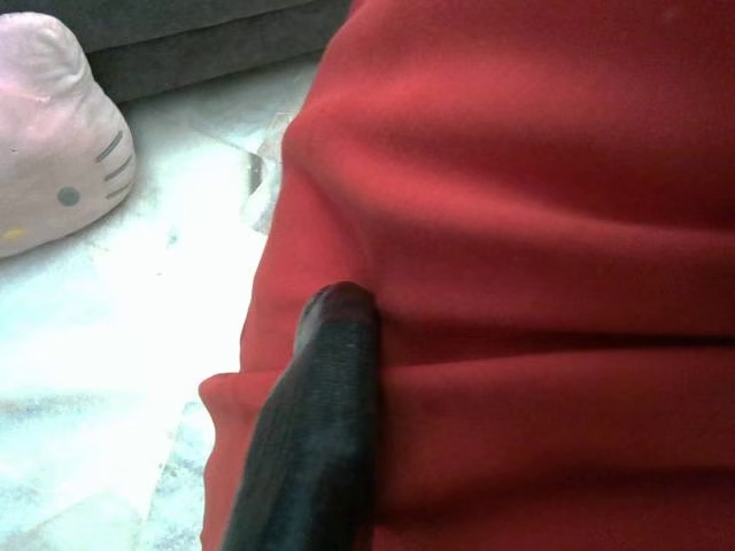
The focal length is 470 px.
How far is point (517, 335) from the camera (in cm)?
6.8
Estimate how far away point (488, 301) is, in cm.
6.8
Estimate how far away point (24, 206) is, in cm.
70.2
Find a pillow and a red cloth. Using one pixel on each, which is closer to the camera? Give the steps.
Pillow: at (57, 127), depth: about 68.1 cm
Red cloth: at (517, 230), depth: about 6.5 cm
Compare the depths: 6.5 < 68.1
Answer: red cloth
